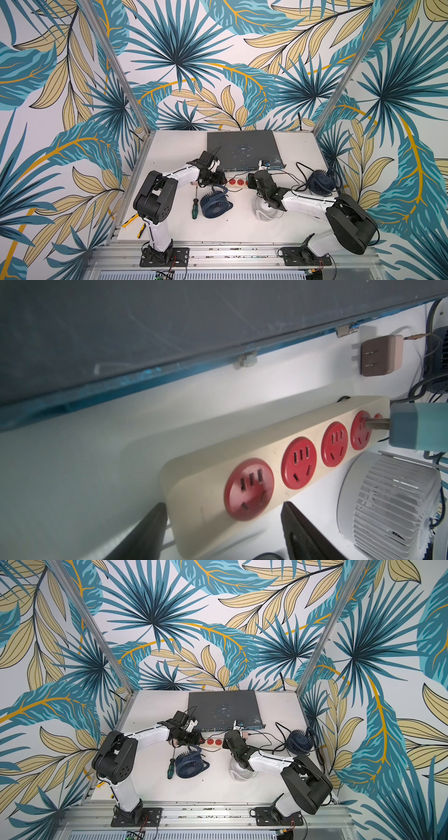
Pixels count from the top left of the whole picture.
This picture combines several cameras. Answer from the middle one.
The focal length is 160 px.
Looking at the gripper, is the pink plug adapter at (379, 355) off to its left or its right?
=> right
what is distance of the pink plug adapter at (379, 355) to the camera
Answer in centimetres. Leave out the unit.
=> 18.4
